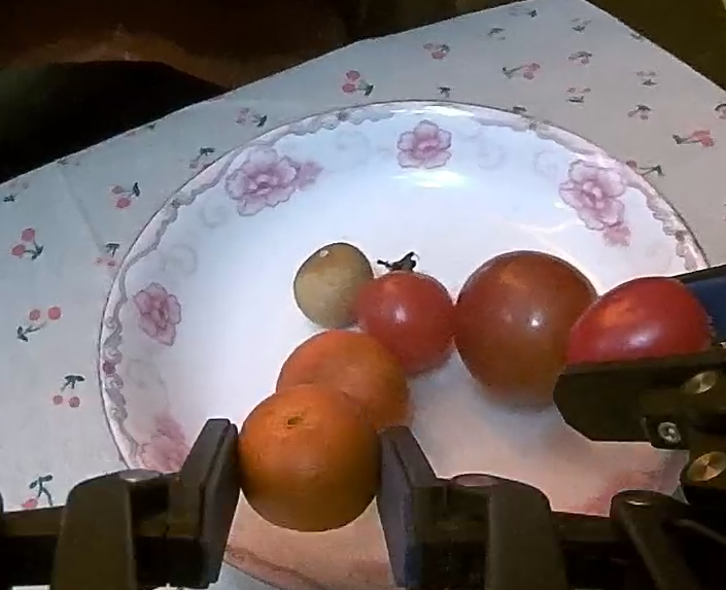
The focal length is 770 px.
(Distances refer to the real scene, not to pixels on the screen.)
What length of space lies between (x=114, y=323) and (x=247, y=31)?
0.232 meters

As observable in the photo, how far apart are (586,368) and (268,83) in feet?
0.757

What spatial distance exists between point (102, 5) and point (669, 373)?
0.309 m

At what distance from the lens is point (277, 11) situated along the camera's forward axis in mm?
420

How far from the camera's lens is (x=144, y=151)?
0.321 meters

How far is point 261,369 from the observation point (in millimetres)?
237

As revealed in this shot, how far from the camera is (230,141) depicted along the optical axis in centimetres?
31.9

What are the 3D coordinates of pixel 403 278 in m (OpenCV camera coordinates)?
(0.012, -0.005, 0.225)

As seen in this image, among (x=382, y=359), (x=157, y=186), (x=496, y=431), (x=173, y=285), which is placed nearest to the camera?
(x=382, y=359)

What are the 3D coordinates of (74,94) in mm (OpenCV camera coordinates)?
(-151, -105, 374)

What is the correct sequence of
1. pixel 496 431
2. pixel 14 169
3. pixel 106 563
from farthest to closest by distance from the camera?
pixel 14 169 → pixel 496 431 → pixel 106 563

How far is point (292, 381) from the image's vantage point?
202 mm

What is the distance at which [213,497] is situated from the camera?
11.7 cm

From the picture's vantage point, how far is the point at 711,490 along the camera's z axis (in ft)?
0.320

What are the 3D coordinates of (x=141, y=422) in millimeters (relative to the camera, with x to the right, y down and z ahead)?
(-60, 35, 202)

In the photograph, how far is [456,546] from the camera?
0.105m

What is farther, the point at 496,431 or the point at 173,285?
the point at 173,285

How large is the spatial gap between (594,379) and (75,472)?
158mm

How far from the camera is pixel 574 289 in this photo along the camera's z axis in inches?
8.15

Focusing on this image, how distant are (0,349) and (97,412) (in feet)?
0.168

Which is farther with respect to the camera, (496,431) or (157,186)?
(157,186)

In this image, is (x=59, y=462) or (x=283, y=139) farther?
(x=283, y=139)

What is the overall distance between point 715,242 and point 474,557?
208 millimetres
